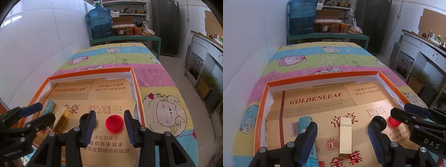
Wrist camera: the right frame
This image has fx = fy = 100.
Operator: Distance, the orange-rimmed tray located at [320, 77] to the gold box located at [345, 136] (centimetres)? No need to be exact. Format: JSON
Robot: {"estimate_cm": 15}
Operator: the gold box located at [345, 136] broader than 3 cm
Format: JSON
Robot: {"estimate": false}
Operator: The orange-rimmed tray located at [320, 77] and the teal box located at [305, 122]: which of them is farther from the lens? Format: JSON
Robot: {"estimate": "orange-rimmed tray"}
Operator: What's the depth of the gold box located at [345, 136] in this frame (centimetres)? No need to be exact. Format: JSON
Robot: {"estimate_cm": 14}
